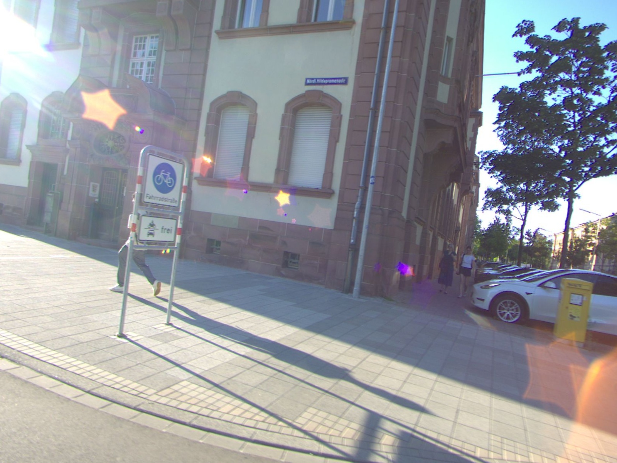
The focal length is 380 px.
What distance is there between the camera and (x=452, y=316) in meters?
8.47

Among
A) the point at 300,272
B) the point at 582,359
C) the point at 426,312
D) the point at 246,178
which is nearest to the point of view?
the point at 582,359

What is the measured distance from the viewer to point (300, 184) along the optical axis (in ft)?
35.0

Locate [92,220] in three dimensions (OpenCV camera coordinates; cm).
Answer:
(-712, -36, 1297)

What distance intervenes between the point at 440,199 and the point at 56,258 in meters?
15.9

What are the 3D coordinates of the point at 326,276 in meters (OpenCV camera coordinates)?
(0.46, 1.13, 9.87)

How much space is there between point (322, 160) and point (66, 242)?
8351 millimetres

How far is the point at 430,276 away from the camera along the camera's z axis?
18629 mm

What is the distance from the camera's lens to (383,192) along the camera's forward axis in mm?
9331

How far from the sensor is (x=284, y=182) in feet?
34.9

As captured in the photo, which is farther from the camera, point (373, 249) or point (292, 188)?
point (292, 188)

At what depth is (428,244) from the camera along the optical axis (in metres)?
15.4

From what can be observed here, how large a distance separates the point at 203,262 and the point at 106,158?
4.49m

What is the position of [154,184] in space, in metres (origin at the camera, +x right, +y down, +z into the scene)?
(-1.89, -0.56, 4.79)

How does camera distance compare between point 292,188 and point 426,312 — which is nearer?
point 426,312

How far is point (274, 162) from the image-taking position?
35.3 feet

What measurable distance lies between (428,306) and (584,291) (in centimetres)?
329

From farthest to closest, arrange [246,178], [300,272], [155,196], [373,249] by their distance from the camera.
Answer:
[246,178]
[300,272]
[373,249]
[155,196]

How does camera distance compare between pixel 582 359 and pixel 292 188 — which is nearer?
pixel 582 359

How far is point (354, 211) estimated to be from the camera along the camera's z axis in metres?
9.44

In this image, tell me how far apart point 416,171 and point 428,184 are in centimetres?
339

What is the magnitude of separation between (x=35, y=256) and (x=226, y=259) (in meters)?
4.47

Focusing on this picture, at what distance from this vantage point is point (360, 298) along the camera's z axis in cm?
881
